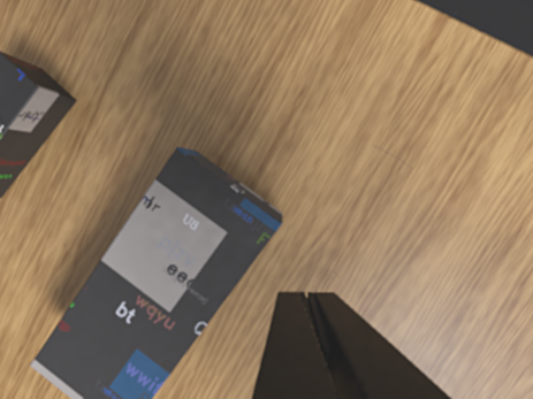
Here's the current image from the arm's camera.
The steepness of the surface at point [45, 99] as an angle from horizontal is 90°.
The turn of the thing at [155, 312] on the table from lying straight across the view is 54°.
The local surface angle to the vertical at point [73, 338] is 90°.
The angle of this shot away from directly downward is 5°.
